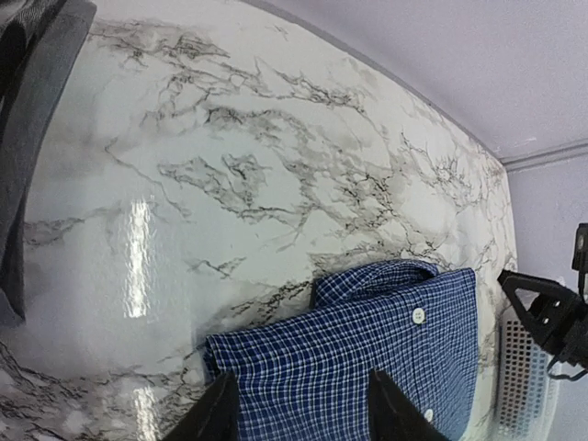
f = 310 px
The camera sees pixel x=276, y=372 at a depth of 15.5 centimetres.
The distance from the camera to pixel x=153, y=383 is 13.9 centimetres.
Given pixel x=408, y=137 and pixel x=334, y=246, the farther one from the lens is pixel x=408, y=137.
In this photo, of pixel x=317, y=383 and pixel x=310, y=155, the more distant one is pixel x=310, y=155.
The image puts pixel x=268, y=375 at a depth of 15.3 centimetres.
